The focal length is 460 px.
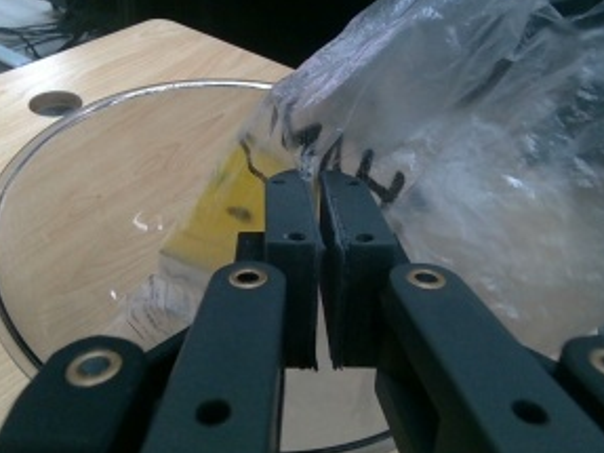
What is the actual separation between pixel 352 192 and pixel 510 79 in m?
0.059

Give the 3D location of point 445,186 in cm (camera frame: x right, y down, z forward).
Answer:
(3.9, -1.1, 12.6)

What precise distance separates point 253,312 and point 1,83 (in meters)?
0.514

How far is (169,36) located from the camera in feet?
1.931

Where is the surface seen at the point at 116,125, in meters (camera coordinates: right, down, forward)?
(-0.077, -0.042, 0.186)

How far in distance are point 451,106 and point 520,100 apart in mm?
18

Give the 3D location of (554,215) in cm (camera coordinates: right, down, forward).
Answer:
(6.5, -0.3, 12.1)

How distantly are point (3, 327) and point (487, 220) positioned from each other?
0.124 metres

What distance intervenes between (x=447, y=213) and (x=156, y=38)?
1.839 feet

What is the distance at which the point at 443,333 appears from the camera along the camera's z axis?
6.2 cm

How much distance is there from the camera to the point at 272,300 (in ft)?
0.228

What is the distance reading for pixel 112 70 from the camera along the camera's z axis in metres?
0.504

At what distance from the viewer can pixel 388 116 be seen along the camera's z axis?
129mm

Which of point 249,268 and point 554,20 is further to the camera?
point 554,20

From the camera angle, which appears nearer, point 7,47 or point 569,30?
point 569,30

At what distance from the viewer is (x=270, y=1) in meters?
1.207

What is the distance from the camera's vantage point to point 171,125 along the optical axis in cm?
20.7

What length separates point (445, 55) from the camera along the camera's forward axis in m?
0.128

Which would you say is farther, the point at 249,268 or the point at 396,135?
the point at 396,135

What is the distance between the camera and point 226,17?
133.1 centimetres

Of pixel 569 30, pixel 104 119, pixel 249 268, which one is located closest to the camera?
pixel 249 268

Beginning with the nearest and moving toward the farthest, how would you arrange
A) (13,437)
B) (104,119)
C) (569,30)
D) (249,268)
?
(13,437), (249,268), (569,30), (104,119)

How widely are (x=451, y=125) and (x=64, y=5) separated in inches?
78.78
